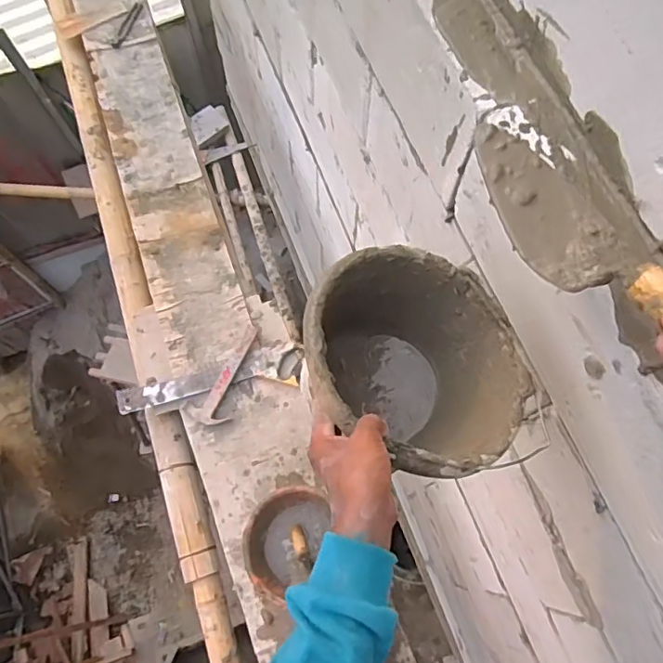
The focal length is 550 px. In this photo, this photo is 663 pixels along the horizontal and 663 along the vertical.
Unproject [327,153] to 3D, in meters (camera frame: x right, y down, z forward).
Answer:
(-0.010, -0.443, 1.375)

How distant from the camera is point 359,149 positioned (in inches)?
43.02

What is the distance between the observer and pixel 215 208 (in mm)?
1613

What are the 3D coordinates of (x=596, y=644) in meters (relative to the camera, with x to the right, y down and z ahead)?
(0.393, 0.465, 0.818)

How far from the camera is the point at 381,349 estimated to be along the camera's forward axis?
0.71m

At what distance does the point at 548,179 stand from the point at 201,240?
1253mm

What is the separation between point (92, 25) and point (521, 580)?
1.95m

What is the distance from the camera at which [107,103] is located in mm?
1706

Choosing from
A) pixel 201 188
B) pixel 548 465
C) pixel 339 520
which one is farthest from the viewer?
pixel 201 188

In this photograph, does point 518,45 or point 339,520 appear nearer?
point 339,520

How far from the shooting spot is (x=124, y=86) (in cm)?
171.8

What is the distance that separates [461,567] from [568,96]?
51.41 inches

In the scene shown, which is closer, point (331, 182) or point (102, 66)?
point (331, 182)

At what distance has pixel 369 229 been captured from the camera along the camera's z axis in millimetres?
1259

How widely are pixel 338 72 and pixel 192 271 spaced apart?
693 mm

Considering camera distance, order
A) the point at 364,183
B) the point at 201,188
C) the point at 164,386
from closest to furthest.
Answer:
the point at 364,183, the point at 164,386, the point at 201,188

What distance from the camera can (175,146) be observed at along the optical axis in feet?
5.52

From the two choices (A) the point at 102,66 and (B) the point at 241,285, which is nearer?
(B) the point at 241,285

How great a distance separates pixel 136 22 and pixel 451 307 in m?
1.68

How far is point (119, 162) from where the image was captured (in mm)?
1654

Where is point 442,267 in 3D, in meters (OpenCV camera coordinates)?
(0.123, -0.070, 0.610)

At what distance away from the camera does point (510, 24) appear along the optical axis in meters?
0.65

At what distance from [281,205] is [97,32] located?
975 mm
